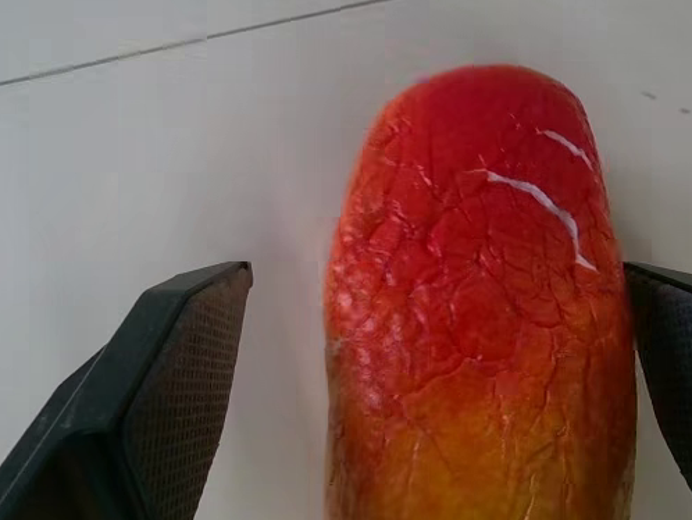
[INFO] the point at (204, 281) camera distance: 8.7 centimetres
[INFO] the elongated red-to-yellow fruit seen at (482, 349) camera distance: 6.9 centimetres
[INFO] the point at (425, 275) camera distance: 7.7 centimetres
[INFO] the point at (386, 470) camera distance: 6.9 centimetres
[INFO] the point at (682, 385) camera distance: 7.6 centimetres
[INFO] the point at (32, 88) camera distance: 15.3 centimetres
